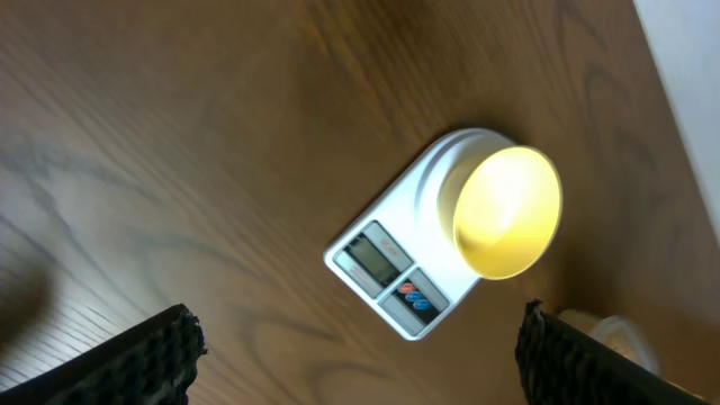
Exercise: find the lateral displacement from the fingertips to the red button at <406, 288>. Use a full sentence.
To line the gripper up with the red button at <406, 288>, it needs to move 4.4 cm to the right.
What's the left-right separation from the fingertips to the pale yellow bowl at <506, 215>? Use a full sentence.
The left-right offset of the pale yellow bowl with respect to the end effector is 14.2 cm to the right.
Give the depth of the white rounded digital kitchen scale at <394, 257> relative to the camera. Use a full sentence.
The depth at the white rounded digital kitchen scale is 35.8 cm.
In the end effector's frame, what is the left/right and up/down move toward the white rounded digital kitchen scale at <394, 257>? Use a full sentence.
Aligning the claw with the white rounded digital kitchen scale at <394, 257> in the gripper's own frame takes 3.0 cm to the right and 13.2 cm down.
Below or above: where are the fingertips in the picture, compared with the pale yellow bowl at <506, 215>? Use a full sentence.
In the picture, the fingertips are below the pale yellow bowl at <506, 215>.
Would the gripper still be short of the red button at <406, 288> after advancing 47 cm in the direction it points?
No.
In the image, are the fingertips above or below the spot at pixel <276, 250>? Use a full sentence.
The fingertips appear below the spot at pixel <276, 250> in the image.
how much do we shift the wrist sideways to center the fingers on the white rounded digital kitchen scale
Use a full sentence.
In the left-right direction, the white rounded digital kitchen scale is displaced from the claw by 3.0 cm to the right.
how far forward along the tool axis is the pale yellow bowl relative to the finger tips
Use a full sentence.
Along the gripper's pointing direction, the pale yellow bowl lies ahead of the fingertips by 25.0 cm.
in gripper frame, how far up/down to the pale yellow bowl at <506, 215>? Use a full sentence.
For the arm to point straight at the pale yellow bowl at <506, 215>, its up/down shift in the gripper frame is 9.8 cm down.
